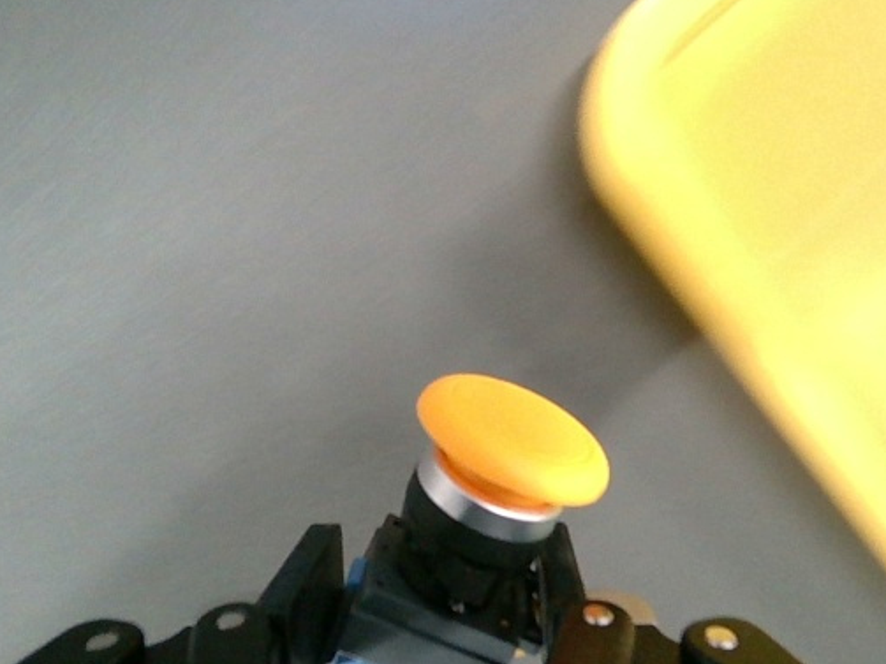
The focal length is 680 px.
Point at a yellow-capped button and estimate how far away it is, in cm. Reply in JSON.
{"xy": [509, 444], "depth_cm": 13.8}
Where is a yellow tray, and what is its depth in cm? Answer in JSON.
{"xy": [804, 122], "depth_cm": 21.0}
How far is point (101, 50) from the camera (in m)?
0.182
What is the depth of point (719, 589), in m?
0.279
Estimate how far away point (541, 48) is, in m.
0.196
